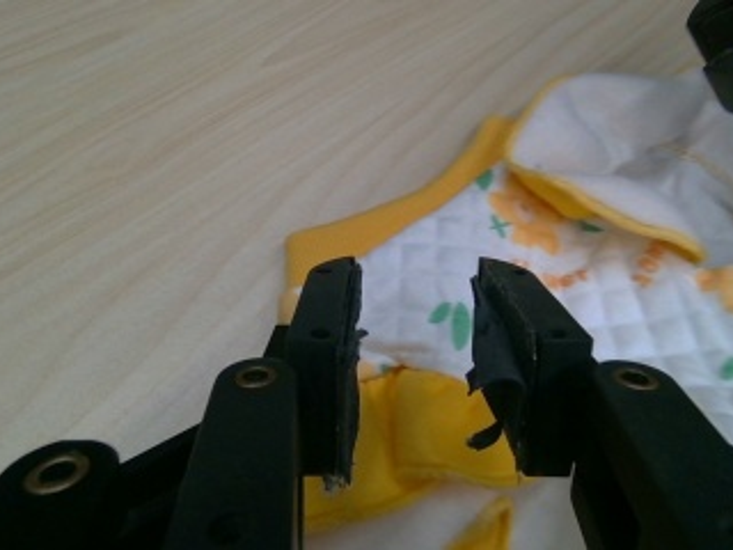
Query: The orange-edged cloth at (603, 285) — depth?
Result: The orange-edged cloth at (603, 285) sits 0.155m from the camera.
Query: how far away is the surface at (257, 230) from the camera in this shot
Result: The surface at (257, 230) lies at roughly 0.182m from the camera.
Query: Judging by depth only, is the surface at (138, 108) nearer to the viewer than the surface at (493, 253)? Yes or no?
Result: no
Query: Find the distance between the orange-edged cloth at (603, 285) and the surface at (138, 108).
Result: As the crow flies, the orange-edged cloth at (603, 285) to the surface at (138, 108) is 0.190m.
